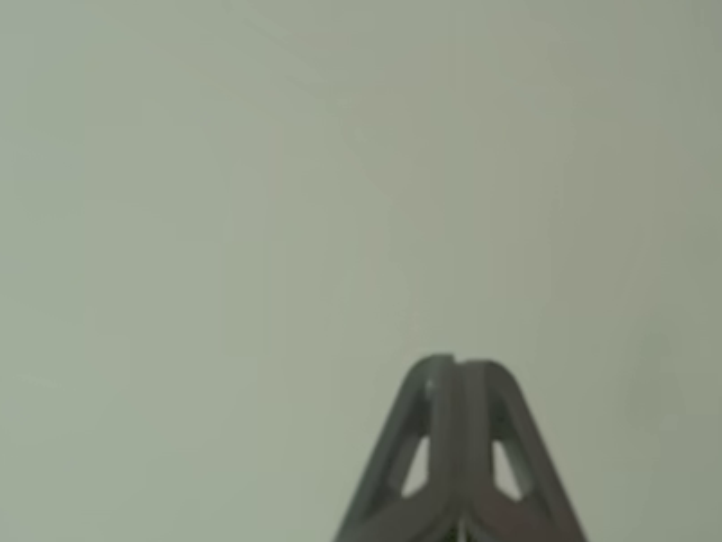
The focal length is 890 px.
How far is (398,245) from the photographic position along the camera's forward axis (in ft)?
2.280

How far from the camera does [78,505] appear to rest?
2.518 feet

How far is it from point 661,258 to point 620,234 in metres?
0.042

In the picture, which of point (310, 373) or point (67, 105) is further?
point (310, 373)

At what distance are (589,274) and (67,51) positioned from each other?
42.2 cm

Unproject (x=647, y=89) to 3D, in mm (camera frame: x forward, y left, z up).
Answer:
(642, -211, 133)

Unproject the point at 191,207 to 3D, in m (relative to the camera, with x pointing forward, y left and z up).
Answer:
(0.674, 0.125, 0.046)

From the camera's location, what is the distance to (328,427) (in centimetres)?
76.2

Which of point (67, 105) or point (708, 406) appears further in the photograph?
point (708, 406)

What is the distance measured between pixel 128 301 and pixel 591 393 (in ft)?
1.287

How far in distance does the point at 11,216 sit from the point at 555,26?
0.415m

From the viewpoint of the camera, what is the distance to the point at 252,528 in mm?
797

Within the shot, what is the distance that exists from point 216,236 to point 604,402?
359mm

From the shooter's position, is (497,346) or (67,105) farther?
(497,346)

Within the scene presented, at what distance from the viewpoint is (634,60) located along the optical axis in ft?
2.082

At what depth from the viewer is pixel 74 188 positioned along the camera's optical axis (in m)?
0.659

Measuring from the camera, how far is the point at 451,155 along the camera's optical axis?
66.5cm

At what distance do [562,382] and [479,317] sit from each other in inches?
3.89

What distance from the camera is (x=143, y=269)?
689 mm

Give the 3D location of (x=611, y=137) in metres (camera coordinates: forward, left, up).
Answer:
(0.658, -0.189, 0.100)

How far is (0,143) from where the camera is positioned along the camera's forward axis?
64.0 cm
